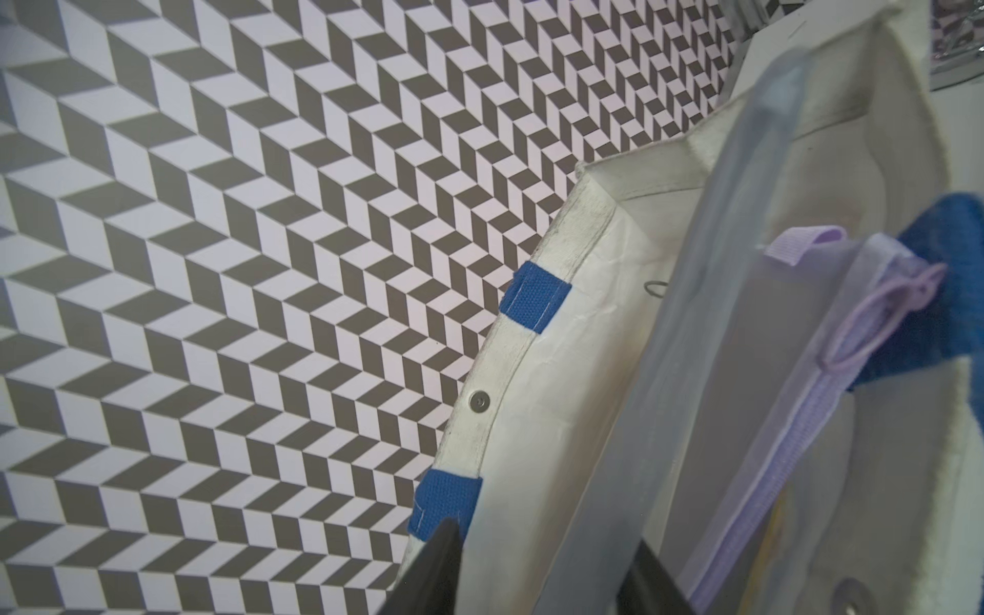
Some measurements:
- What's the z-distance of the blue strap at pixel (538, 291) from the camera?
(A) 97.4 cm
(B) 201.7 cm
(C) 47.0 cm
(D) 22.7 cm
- (D)
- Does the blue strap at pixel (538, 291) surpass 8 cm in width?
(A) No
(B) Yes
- (A)
